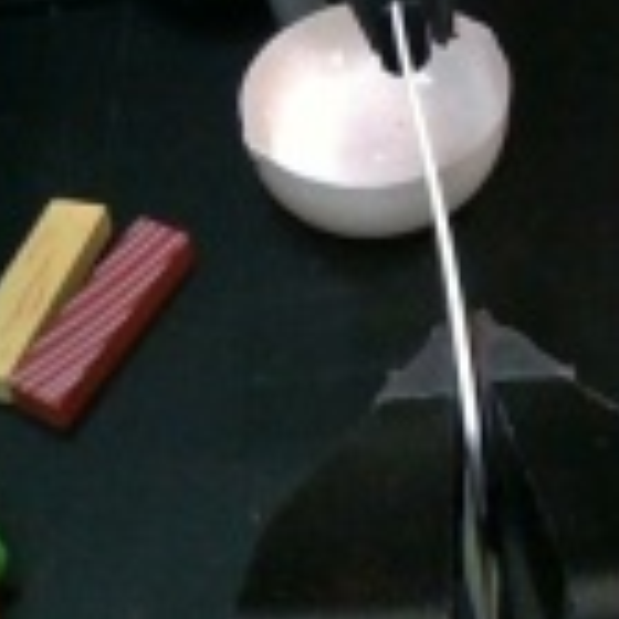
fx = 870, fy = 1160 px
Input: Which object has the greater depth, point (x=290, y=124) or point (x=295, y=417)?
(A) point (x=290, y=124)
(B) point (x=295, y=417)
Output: A
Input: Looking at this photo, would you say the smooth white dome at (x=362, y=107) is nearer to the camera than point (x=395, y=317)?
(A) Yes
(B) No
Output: B
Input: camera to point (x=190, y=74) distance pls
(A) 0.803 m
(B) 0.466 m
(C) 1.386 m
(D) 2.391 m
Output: B
